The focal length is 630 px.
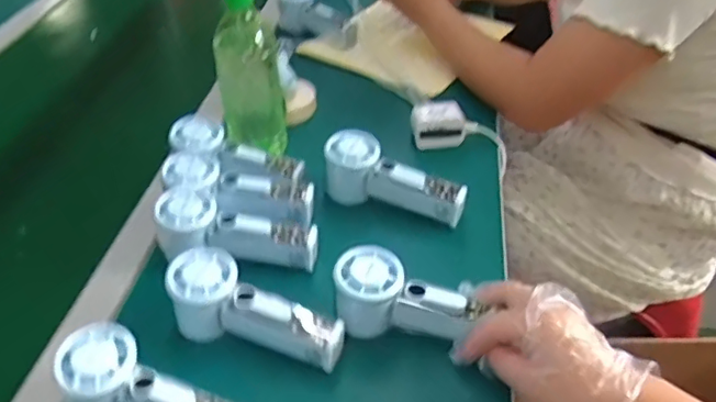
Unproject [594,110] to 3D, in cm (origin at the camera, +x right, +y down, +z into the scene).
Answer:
(31.6, -12.1, 83.9)

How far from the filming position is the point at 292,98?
0.802 m

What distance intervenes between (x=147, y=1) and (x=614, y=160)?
3.620 ft

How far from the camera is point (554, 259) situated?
85.7 centimetres

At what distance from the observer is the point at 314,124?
81.3 cm

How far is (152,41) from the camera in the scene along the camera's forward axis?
1.466 metres

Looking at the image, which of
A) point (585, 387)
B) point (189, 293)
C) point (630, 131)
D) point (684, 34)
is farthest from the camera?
point (630, 131)

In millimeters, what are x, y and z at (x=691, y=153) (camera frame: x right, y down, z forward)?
(423, -61, 798)

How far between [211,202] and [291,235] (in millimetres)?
82

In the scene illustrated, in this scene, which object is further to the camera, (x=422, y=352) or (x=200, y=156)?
(x=200, y=156)

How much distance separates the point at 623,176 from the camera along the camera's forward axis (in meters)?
0.835

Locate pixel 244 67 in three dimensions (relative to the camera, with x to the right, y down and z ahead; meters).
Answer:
(-0.121, -0.142, 0.668)

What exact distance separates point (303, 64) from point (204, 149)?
0.284 metres

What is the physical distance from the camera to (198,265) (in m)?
0.525

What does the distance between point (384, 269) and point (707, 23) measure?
474 millimetres

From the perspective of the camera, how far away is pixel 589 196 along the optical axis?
858 millimetres

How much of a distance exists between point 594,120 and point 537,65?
13.2 cm

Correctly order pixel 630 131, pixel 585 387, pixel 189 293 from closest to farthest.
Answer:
pixel 585 387
pixel 189 293
pixel 630 131

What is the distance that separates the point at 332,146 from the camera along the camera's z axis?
25.51 inches

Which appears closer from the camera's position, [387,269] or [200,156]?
[387,269]

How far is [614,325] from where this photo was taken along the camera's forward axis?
1.011 meters

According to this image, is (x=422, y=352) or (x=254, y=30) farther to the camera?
(x=254, y=30)

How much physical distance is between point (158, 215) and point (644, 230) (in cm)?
62.2
